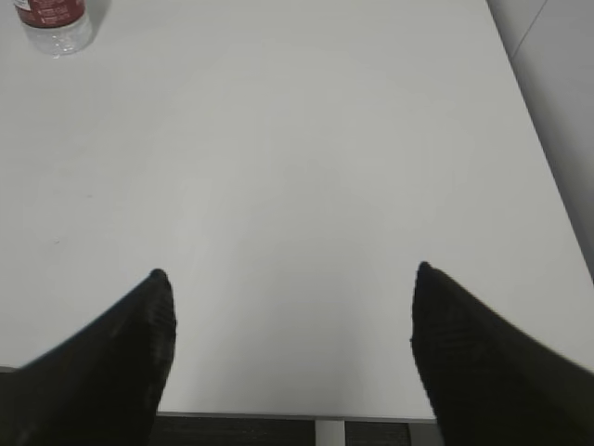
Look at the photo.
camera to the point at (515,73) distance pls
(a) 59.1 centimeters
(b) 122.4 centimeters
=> (a)
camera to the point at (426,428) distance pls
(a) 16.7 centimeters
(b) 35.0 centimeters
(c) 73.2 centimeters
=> (b)
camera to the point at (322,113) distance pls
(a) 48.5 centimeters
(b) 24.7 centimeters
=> (a)
